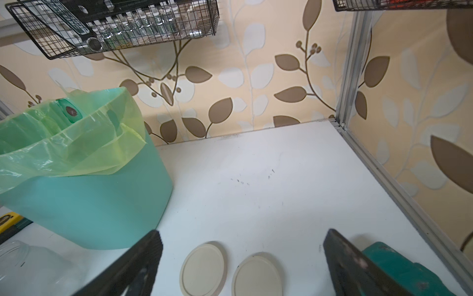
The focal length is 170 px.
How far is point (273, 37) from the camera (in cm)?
49.2
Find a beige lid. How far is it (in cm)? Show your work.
Location: (257, 279)
Edge pixels: (233, 275), (279, 275)
Apparent size = 279 − 233 = 46 px
Physical size ≈ 7.7 cm
Distance = focal length × physical size ÷ apparent size = 170 × 7.7 ÷ 46 = 28.5 cm
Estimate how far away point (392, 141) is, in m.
0.36
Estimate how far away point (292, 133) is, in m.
0.57
